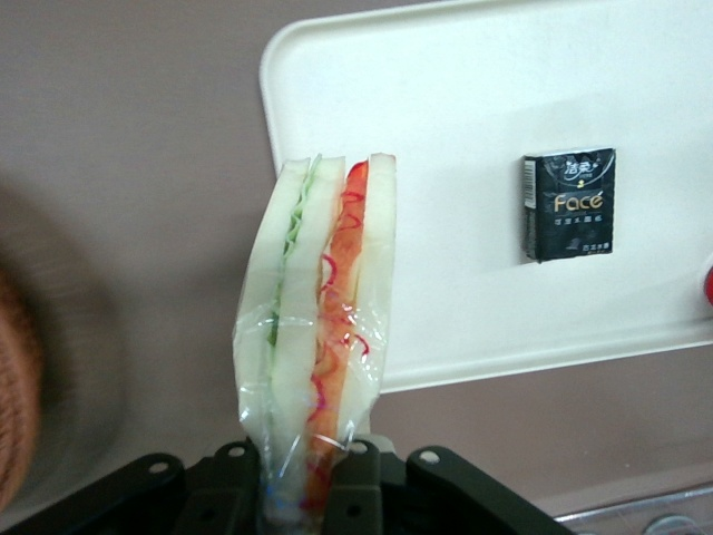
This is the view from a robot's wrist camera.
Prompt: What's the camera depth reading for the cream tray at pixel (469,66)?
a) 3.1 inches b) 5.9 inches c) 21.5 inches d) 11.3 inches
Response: d)

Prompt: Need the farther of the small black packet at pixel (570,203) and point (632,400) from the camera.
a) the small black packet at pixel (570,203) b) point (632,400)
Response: b)

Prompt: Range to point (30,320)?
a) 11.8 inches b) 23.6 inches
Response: a)

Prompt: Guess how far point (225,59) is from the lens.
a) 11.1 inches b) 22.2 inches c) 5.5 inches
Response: a)

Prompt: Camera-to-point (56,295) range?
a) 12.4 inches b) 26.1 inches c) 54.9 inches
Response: a)

